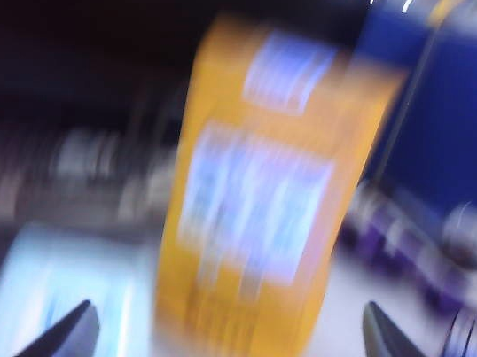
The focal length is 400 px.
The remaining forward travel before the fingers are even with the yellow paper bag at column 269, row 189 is 21.0 cm.
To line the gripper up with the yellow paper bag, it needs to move 0.9 cm to the right.
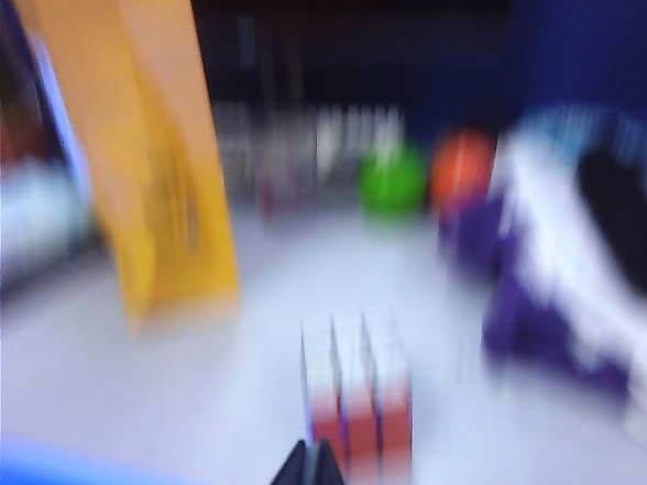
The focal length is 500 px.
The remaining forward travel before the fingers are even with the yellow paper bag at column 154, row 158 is 28.5 cm.
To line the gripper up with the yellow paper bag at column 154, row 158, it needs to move 14.6 cm to the left.
